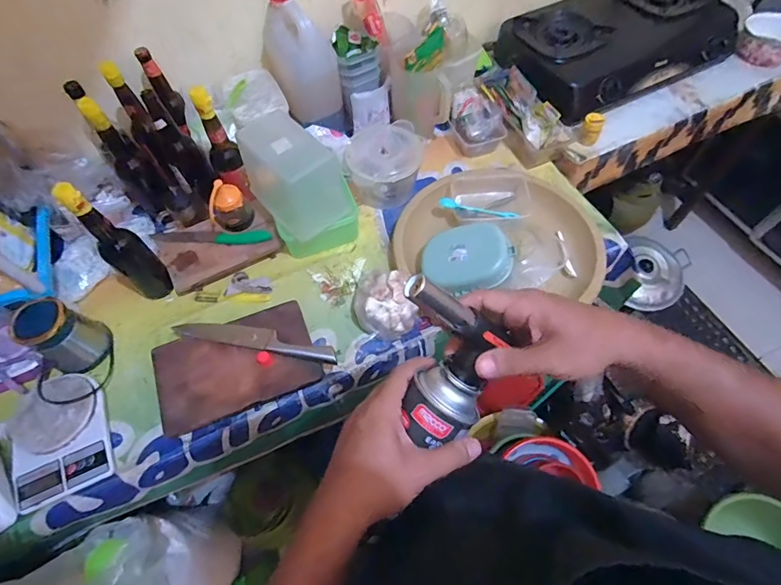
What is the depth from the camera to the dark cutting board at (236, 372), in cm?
76.8
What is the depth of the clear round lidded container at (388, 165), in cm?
97.3
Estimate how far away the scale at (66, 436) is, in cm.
74.1
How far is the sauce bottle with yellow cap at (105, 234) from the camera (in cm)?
77.6
